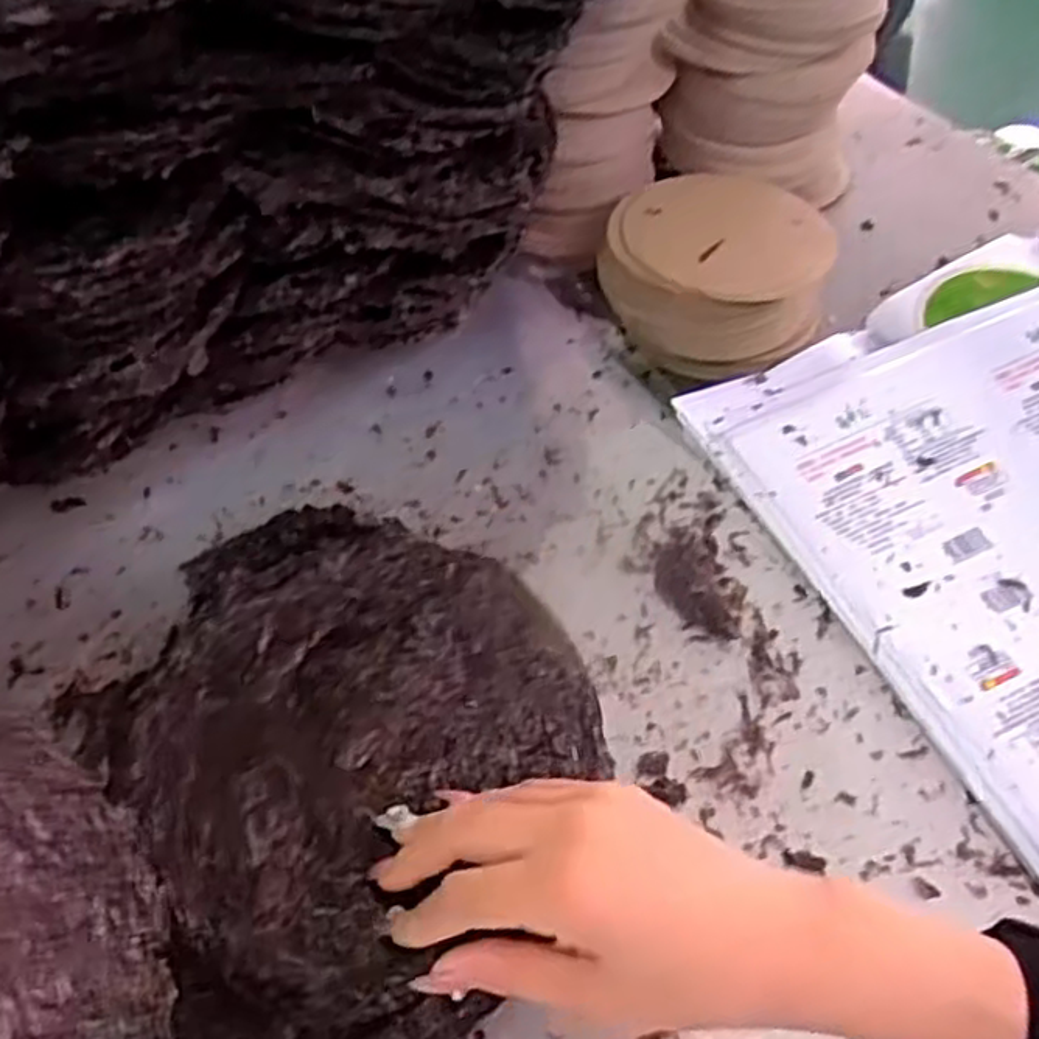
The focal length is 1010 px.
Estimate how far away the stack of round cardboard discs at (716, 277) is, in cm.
74.8
